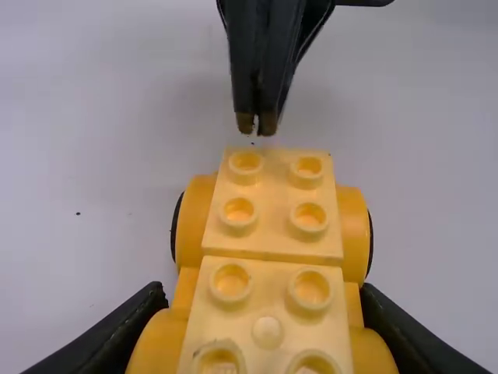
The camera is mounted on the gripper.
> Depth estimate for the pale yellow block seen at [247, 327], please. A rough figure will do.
Around 58 millimetres.
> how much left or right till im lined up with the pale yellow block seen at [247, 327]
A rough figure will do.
Roughly 2 millimetres left for the pale yellow block seen at [247, 327].
